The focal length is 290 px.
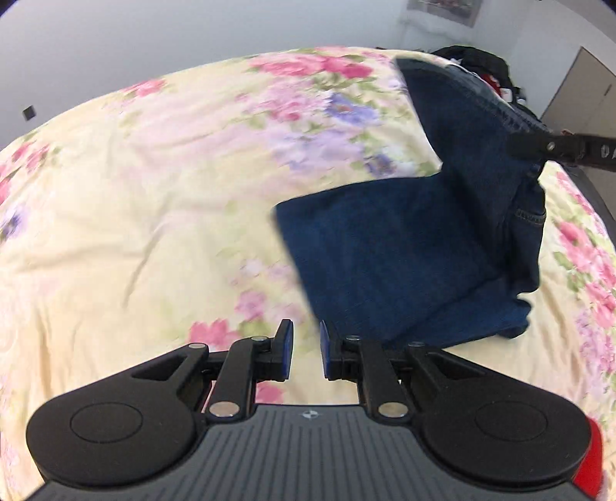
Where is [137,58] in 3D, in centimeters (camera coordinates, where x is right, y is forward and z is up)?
(-94.2, 107.5, 108.9)

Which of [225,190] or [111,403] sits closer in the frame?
[111,403]

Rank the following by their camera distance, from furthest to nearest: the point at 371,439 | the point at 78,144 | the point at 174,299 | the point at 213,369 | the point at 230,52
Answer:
the point at 230,52 > the point at 78,144 > the point at 174,299 > the point at 213,369 > the point at 371,439

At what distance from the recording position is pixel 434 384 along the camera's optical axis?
68mm

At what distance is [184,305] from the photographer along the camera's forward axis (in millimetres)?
287

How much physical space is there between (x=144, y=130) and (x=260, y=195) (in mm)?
260

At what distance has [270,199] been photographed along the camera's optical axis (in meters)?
0.362

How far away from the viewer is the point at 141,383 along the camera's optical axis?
63mm

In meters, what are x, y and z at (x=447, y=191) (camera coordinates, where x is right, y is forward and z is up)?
(0.197, 0.372, 0.095)

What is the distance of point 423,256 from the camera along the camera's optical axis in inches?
13.15

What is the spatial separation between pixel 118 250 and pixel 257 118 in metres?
0.295

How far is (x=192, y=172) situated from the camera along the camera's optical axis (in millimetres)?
366

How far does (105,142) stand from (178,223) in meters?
0.256

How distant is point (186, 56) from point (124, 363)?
5.404 feet

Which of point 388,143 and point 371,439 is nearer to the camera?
point 371,439

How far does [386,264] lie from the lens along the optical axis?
32.4cm

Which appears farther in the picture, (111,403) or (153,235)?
(153,235)

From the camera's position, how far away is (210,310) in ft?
0.947

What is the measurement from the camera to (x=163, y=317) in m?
0.276

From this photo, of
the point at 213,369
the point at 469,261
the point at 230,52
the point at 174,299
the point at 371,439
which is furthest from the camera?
the point at 230,52

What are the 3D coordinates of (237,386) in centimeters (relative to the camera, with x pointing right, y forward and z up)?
(-1.9, 7.0, -3.4)

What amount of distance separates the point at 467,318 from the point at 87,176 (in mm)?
575

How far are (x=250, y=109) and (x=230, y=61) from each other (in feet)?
0.734
